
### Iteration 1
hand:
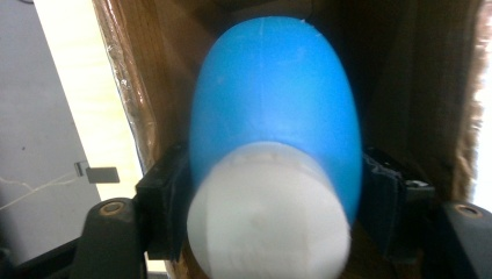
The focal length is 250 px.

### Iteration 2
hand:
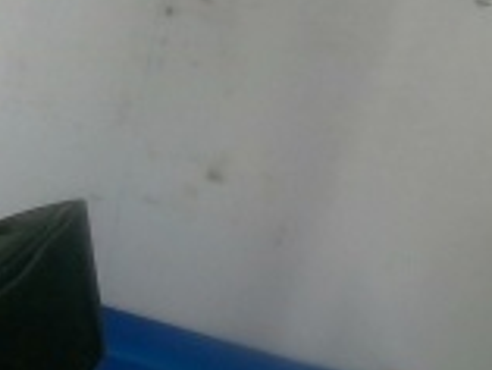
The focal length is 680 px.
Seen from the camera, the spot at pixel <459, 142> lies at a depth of 300 mm.
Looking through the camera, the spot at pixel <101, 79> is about 323 mm away.
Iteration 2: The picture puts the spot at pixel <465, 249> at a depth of 311 mm.
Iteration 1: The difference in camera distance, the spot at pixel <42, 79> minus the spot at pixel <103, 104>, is 742 mm.
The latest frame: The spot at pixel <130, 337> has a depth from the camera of 324 mm.
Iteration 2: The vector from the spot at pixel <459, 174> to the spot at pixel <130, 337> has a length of 168 mm.
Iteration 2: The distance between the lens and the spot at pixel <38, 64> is 327 mm.
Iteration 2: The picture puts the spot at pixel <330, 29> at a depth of 299 mm.
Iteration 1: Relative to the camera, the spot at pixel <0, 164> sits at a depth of 1202 mm.
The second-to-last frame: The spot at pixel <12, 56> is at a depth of 1021 mm.
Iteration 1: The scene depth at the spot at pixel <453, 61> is 66 mm.
